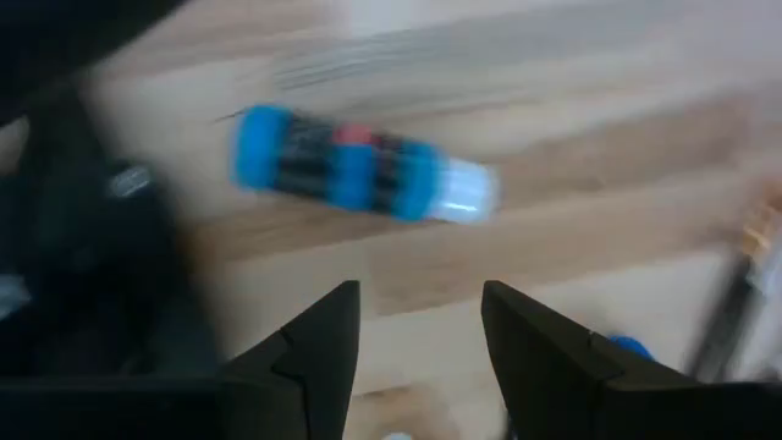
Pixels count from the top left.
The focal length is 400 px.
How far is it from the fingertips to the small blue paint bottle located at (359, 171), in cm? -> 6.0 cm
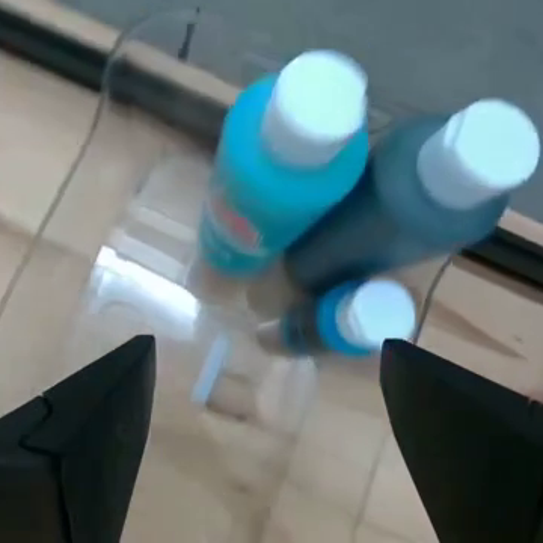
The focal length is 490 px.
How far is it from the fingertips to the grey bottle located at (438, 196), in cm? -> 8.8 cm
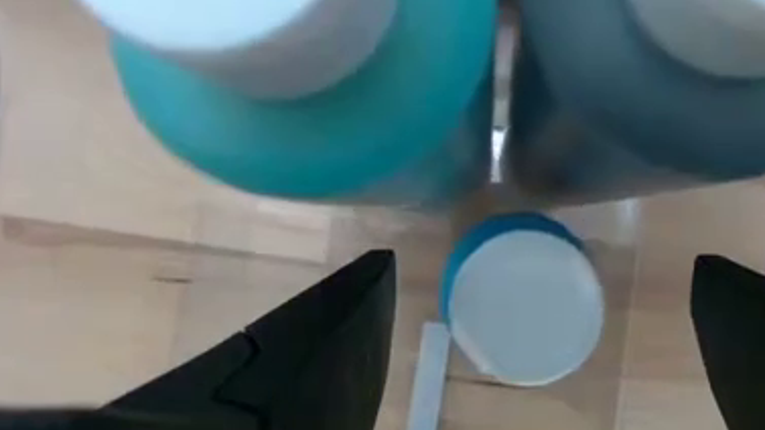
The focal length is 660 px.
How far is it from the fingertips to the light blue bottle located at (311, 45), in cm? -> 6.2 cm
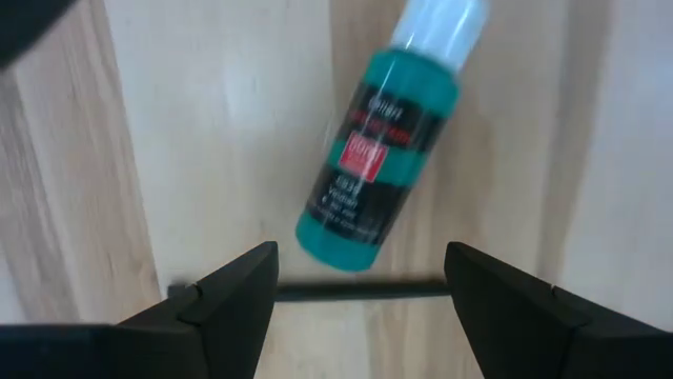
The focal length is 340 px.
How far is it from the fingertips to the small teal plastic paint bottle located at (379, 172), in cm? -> 2.6 cm
